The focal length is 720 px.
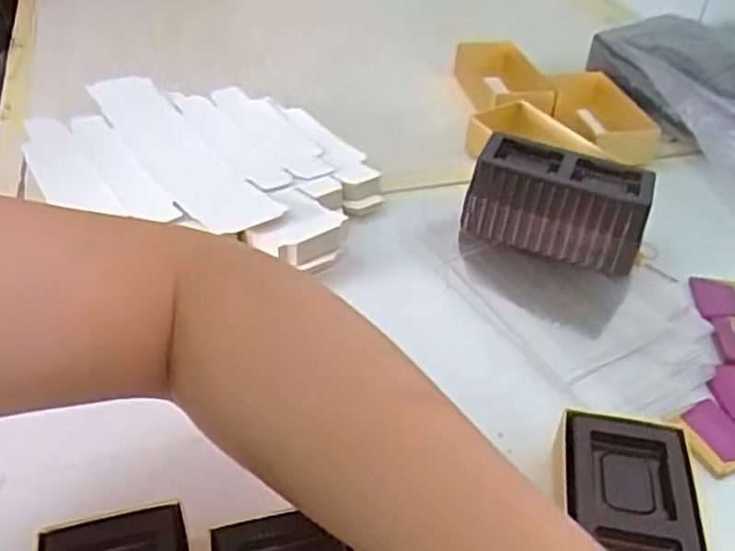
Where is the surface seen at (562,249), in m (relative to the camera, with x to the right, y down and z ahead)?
(0.124, -0.017, 0.461)

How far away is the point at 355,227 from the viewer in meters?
0.490

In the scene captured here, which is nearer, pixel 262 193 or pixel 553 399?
pixel 553 399

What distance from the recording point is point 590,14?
3.617 feet

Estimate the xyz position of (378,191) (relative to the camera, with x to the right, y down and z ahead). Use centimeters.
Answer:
(0.8, -6.0, 51.8)

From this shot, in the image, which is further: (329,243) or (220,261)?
(329,243)

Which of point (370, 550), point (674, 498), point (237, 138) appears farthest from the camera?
point (237, 138)

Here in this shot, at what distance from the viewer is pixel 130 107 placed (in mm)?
564

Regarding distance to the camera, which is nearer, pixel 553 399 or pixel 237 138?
pixel 553 399

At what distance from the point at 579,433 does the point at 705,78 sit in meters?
0.377

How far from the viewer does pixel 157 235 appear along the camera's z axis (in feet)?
0.903

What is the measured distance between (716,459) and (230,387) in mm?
245

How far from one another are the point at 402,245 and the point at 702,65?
316 millimetres

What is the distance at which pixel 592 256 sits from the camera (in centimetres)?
45.8

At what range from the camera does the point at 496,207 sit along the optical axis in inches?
18.17

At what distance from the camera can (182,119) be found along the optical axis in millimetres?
567

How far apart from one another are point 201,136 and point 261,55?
0.366 metres

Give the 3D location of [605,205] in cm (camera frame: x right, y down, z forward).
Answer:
(14.3, -4.2, 43.5)

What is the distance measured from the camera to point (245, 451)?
0.255 meters

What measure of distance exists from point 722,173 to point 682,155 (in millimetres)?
94

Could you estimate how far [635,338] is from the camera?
420mm

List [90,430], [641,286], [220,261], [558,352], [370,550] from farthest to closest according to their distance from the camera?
1. [641,286]
2. [558,352]
3. [90,430]
4. [220,261]
5. [370,550]

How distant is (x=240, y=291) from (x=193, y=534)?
4.75 inches
